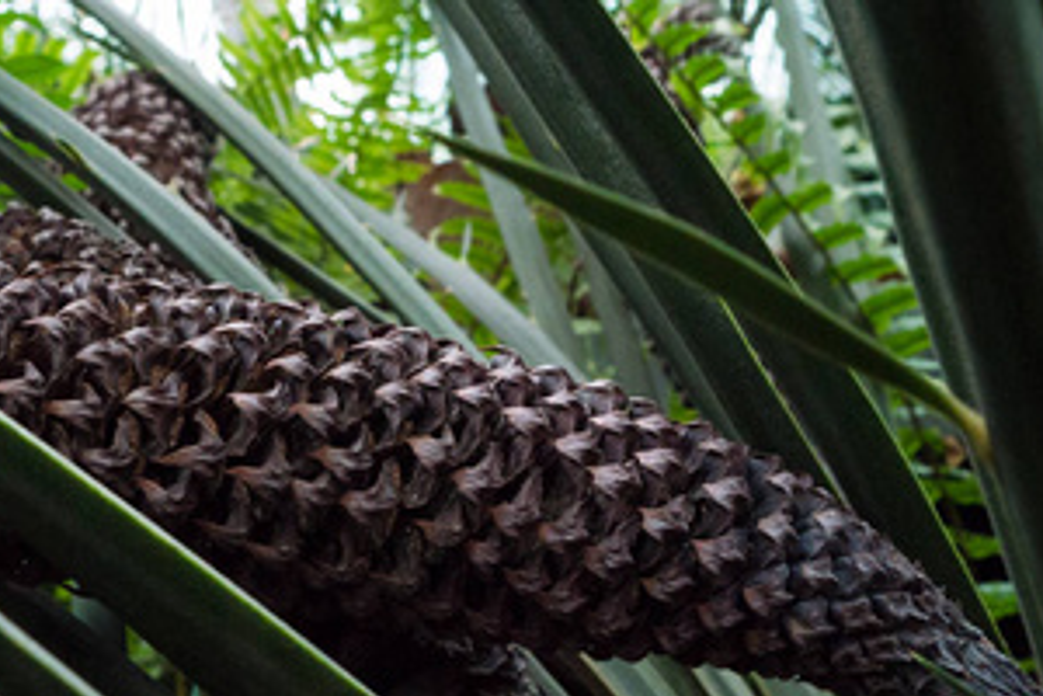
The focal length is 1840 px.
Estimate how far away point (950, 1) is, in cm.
44.3
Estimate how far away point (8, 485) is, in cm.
55.9
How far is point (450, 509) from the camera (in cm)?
66.0
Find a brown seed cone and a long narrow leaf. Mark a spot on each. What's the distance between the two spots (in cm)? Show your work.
Brown seed cone: at (401, 488), depth: about 65.9 cm
Long narrow leaf: at (731, 280), depth: about 50.8 cm
Gap in the image plane: about 10.1 cm
Depth gap = 65.9 - 50.8 = 15.1 cm
Total distance = sqrt(gap in the image plane^2 + depth gap^2) = sqrt(10.1^2 + 15.1^2) = 18.2 cm
